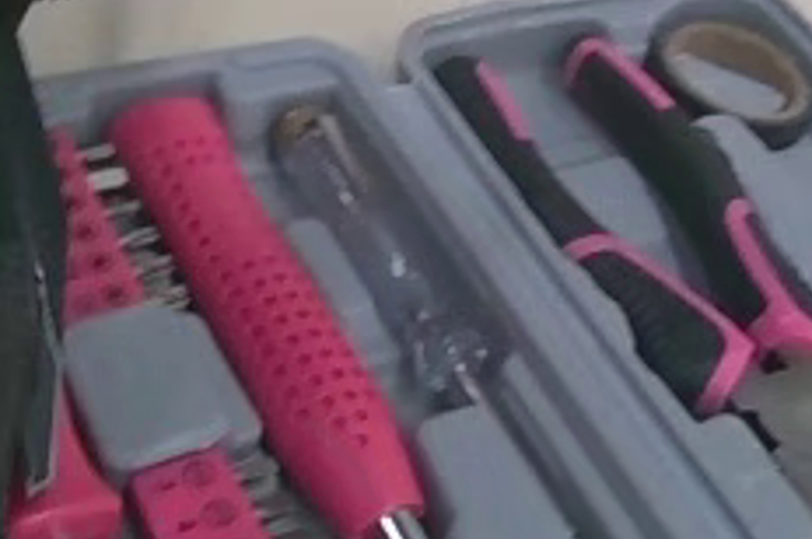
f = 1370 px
Can you see whether the pink grip at (327, 418) or the pliers is farther from the camera?
Answer: pliers
In this image, is the pink grip at (327, 418) narrower than 4 centimeters?
Answer: Yes.
